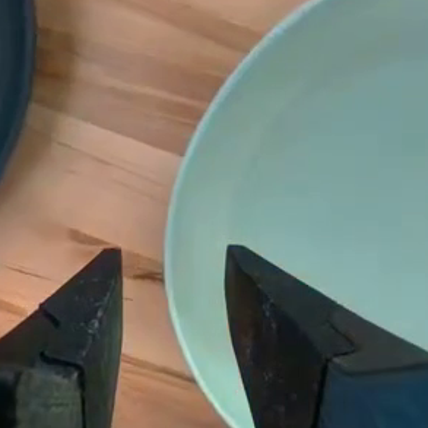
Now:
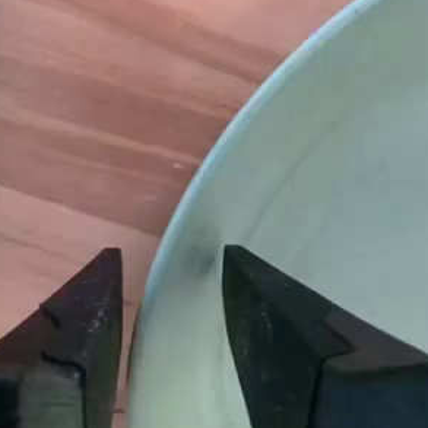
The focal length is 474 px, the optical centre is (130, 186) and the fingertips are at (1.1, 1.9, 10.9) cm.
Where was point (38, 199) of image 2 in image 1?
[118, 134]
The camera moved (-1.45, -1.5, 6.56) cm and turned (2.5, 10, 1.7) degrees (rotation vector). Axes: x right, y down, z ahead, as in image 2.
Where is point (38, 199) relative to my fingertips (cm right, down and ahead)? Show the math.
Match in image 1: (118, 134)
Lens distortion: small
With the camera's turn undone = (118, 134) rotated by (-2.5, -10, -1.7) degrees = (33, 156)
Shift in y = 156 - 199 = -43 px
Pixels from centre = 156 - 186 = -30 px
Depth = (focal length · move down - pixels from centre · move ahead) / shift = (474 · (-1.5) - (-30) · 6.56) / (-43) = (-711 - (-196.8)) / (-43) = -514.2 / (-43) = 12.0 cm
Right of the camera = (x - centre x) · depth / focal length = (38 - 130) · 12.0 / 474 = -2.3 cm
Down from the camera = (y - centre y) · depth / focal length = (199 - 186) · 12.0 / 474 = 0.3 cm
Offset = (right, down, depth) - fingertips = (-2.3, 0.3, 12.0) - (1.1, 1.9, 10.9) = (-3.4, -1.6, 1.1) cm
Between the fingers? no
